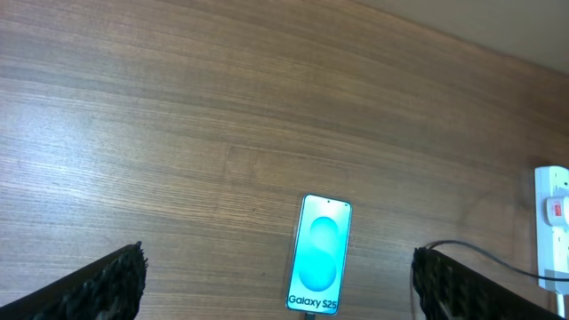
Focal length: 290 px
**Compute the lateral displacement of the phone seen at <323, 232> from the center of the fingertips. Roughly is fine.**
Should be 5 centimeters right.

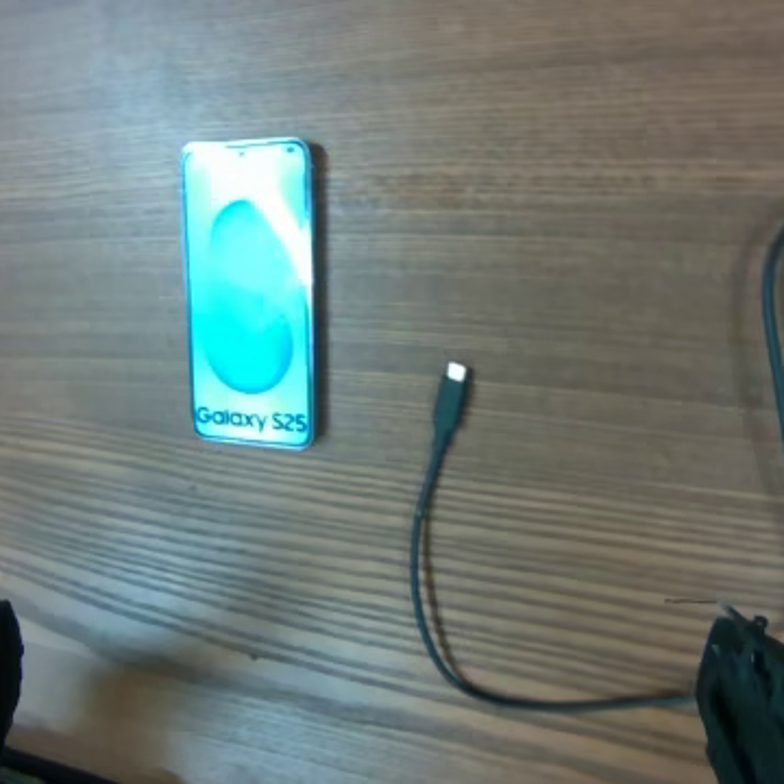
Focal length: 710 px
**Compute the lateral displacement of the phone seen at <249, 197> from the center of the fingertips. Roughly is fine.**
Should be 6 centimeters left.

